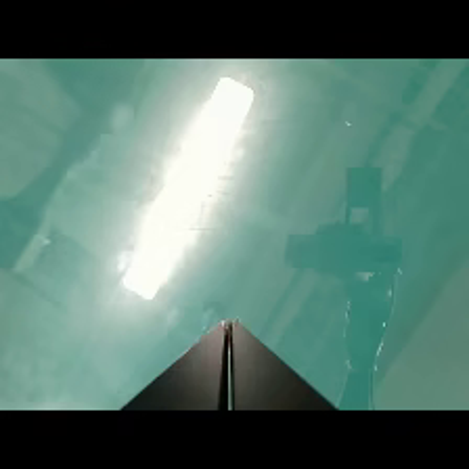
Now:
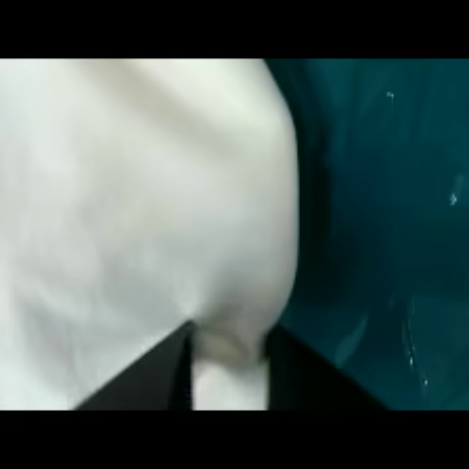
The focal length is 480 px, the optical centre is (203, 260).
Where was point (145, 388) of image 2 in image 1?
on the gripper
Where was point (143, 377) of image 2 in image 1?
on the gripper
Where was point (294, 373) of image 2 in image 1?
on the gripper
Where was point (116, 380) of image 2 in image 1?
on the gripper
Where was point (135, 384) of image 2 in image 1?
on the gripper
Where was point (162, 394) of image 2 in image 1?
on the gripper
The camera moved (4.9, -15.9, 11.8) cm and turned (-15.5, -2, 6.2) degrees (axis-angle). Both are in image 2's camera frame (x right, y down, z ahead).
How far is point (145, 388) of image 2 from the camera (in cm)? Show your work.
Match in image 1: it moves with the camera, so can't triangulate
Depth by eye ≈ 11.7 cm
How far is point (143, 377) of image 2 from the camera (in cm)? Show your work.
Match in image 1: it moves with the camera, so can't triangulate
Depth by eye ≈ 12.3 cm
